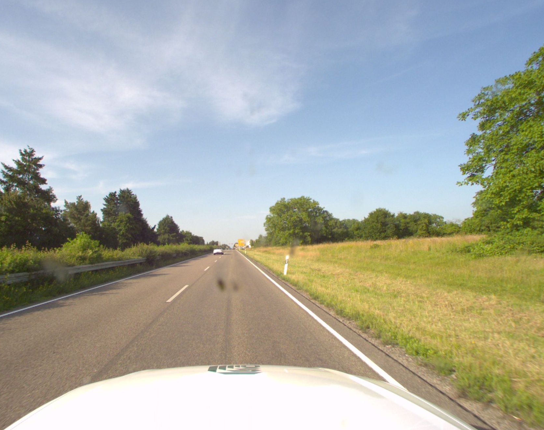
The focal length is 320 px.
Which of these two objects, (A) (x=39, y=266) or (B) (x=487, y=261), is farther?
(B) (x=487, y=261)

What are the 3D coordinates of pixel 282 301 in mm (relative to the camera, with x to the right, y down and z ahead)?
(232, 2354, 8647)

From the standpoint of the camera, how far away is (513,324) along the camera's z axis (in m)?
6.83

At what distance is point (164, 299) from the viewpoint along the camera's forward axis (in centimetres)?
878

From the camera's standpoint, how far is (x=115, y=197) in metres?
75.8

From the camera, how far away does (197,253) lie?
56.7 meters

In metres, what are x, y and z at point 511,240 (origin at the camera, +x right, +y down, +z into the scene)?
(10.59, 1.24, 15.88)

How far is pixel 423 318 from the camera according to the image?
6.44 m

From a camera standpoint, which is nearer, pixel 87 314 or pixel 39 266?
pixel 87 314

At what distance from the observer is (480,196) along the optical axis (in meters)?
17.5

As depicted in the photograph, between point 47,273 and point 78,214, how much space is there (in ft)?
170

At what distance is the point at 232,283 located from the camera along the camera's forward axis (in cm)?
1300

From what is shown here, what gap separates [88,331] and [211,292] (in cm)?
524

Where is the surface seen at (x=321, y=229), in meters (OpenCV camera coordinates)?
(8.81, 2.97, 61.39)

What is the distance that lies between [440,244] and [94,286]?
63.0ft

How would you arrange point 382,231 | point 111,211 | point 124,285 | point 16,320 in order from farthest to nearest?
1. point 111,211
2. point 382,231
3. point 124,285
4. point 16,320

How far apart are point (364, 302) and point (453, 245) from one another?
13.7 m

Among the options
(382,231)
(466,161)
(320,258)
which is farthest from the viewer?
(382,231)

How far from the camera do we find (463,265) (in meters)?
14.2

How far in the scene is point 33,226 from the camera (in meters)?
33.8

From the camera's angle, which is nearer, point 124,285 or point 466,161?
point 124,285

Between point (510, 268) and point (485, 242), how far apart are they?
5357mm

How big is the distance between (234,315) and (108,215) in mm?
78869
